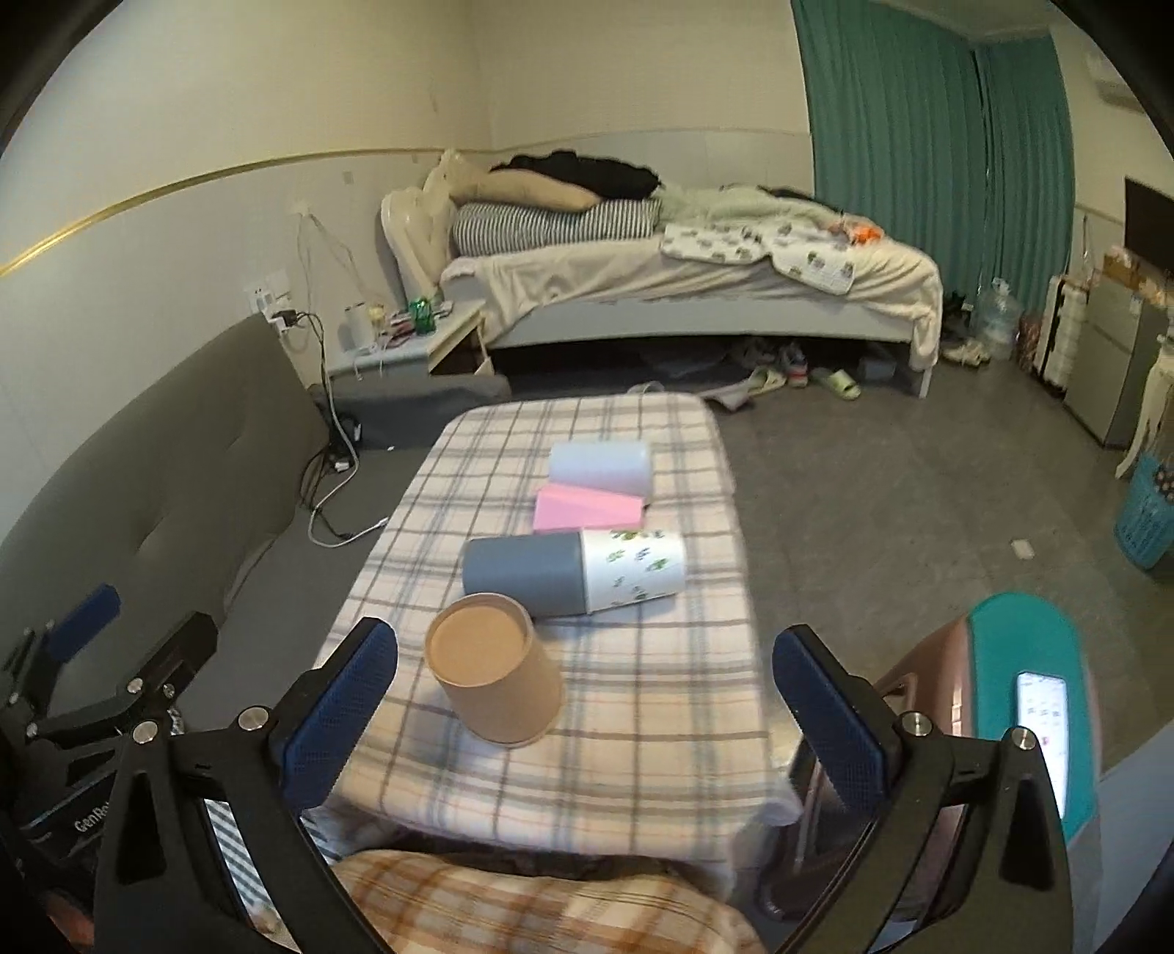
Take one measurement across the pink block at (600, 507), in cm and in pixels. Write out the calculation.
True size ≈ 9.6 cm
Opposite edges: (536, 507), (642, 507)
Apparent size = 642 - 536 = 106 px
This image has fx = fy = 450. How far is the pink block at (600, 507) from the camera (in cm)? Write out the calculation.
Depth = focal length × true size / apparent size = 450 × 9.6 / 106 = 40.8 cm
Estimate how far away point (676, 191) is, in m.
1.84
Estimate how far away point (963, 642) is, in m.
0.32
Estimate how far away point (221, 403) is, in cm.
73.4
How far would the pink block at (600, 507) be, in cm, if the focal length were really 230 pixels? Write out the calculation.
Depth = focal length × true size / apparent size = 230 × 9.6 / 106 = 20.8 cm
